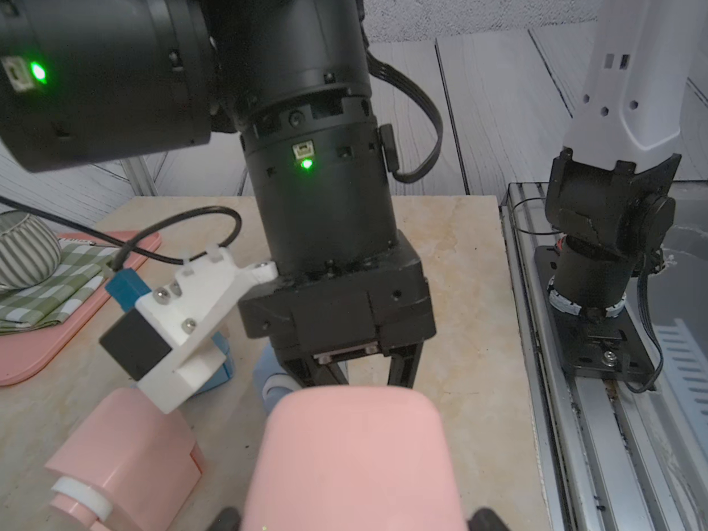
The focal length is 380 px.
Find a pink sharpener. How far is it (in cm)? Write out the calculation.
Position in the image: (129, 463)
Opposite edges: (65, 442), (167, 528)
Apparent size = √((167 - 65)² + (528 - 442)²) = 133 px
True size ≈ 8.2 cm
Distance from the camera = focal length · true size / apparent size = 380 · 8.2 / 133 = 23.4 cm
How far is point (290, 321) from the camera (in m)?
0.128
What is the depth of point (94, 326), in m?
0.442
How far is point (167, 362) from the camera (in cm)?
16.5
